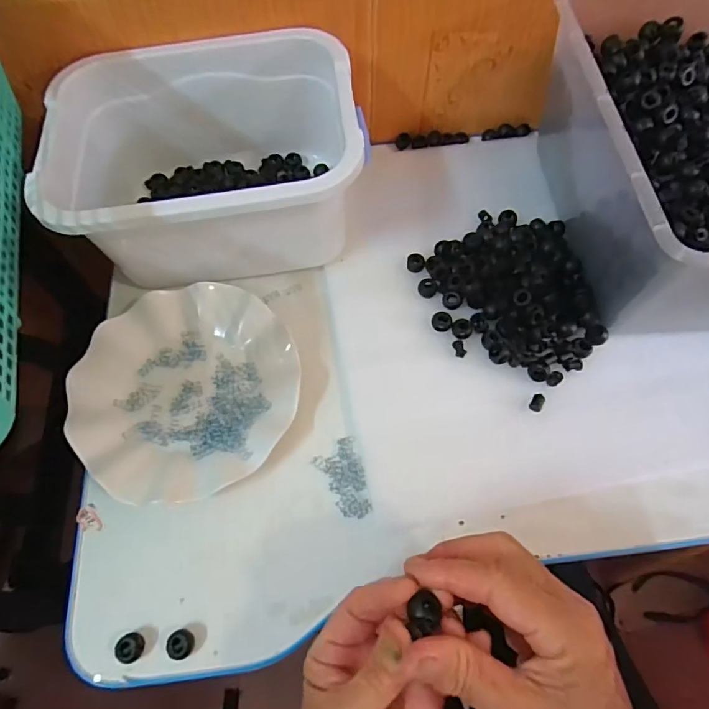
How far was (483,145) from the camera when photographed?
1.770 ft

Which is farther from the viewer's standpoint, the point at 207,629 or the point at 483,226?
the point at 483,226

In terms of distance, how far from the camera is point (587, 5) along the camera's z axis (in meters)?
0.420

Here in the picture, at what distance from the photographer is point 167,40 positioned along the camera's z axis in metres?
0.413

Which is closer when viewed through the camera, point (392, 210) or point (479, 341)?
point (479, 341)

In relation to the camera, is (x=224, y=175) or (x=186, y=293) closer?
(x=186, y=293)

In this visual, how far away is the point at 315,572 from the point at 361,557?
35 mm

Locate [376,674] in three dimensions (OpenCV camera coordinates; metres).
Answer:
(0.011, 0.158, 0.237)

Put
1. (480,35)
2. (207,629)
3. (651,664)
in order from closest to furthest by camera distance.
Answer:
(207,629) → (480,35) → (651,664)

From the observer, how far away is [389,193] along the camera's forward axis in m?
0.490

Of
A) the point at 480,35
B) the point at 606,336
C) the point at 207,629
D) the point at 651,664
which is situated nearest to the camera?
the point at 207,629

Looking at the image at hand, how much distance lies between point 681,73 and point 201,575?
577 mm

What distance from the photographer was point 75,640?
33.1cm

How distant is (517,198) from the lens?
0.486 meters

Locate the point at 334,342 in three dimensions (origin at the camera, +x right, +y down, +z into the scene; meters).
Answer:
(-0.017, -0.011, 0.429)

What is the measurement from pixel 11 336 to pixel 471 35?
0.457 meters

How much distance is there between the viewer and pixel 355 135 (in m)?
0.358

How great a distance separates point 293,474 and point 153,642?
145mm

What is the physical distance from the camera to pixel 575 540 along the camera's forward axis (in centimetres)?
35.7

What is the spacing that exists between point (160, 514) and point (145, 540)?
0.021 meters

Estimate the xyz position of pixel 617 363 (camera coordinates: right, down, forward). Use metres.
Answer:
(0.217, 0.007, 0.397)

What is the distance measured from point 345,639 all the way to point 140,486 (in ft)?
0.630

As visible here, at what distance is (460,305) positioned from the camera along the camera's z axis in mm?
431
